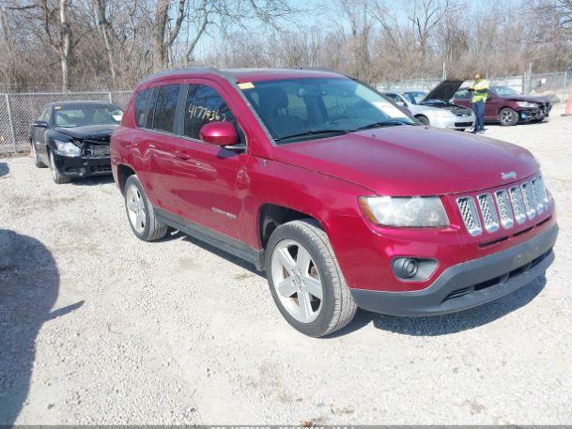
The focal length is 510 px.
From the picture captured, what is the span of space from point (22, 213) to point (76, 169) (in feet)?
6.48

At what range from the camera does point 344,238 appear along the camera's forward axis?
3147 millimetres

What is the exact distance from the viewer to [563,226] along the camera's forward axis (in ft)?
19.0

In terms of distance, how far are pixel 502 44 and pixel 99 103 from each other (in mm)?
50504

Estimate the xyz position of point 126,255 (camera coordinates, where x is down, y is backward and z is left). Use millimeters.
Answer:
(460, -5661, 1777)

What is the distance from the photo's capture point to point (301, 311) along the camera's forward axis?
367 centimetres

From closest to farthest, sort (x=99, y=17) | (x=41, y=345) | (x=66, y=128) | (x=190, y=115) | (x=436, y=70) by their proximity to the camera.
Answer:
(x=41, y=345) → (x=190, y=115) → (x=66, y=128) → (x=99, y=17) → (x=436, y=70)

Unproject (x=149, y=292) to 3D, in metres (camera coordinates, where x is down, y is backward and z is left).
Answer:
(0.71, -4.64, 1.24)

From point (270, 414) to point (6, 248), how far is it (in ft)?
15.0

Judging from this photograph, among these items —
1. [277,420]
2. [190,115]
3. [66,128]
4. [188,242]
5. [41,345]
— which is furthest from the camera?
[66,128]

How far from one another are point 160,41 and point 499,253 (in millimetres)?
21343

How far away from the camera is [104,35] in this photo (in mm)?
24082

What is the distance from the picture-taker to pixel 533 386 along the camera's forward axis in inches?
117

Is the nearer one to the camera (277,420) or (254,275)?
(277,420)

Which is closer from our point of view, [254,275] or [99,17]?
[254,275]

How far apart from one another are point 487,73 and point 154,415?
1937 inches

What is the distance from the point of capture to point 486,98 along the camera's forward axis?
58.8ft

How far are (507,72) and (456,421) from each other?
49.6m

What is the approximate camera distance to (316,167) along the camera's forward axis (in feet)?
11.0

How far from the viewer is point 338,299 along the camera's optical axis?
130 inches

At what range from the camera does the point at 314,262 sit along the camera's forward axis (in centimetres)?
338

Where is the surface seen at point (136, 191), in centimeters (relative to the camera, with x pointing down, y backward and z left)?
(-27, -605, 178)
